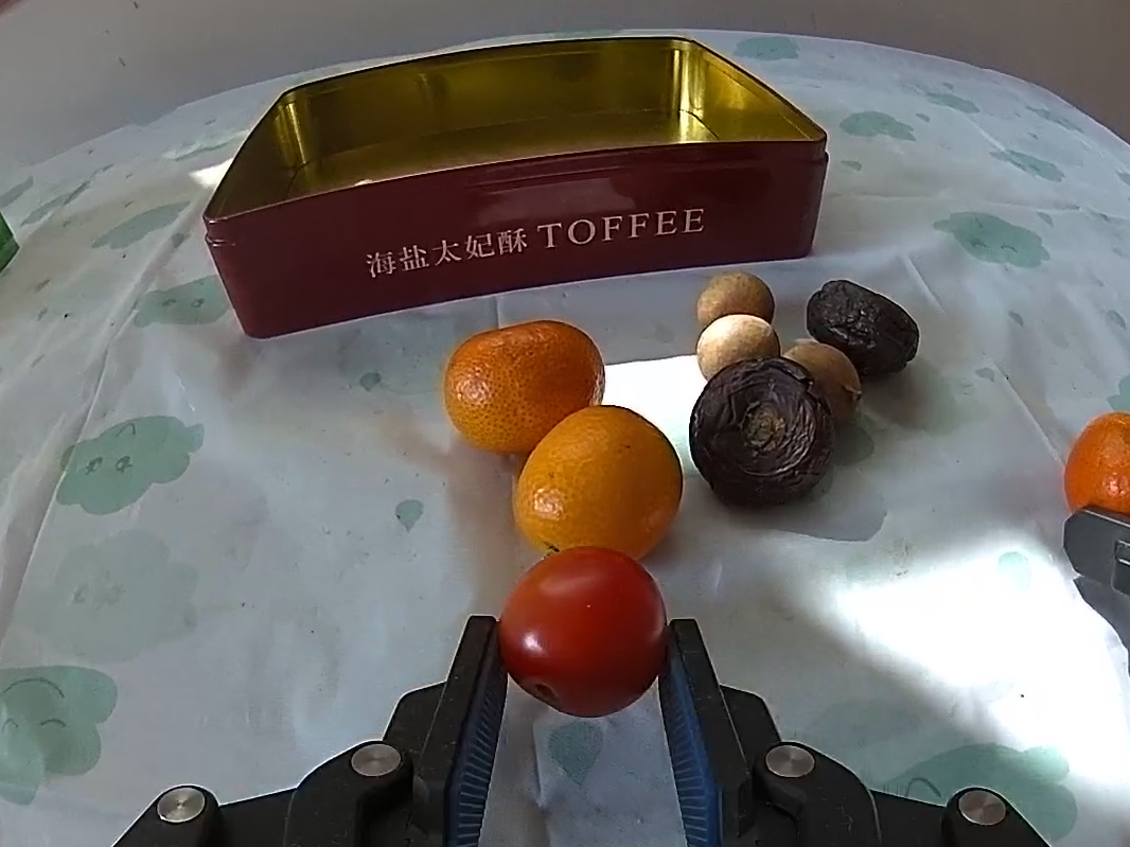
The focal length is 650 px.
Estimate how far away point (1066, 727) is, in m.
0.119
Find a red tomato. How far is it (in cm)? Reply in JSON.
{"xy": [584, 617], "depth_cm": 10.6}
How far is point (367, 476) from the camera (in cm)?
17.7
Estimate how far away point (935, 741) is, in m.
0.123
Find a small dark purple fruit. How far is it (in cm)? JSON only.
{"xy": [761, 430], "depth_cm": 15.7}
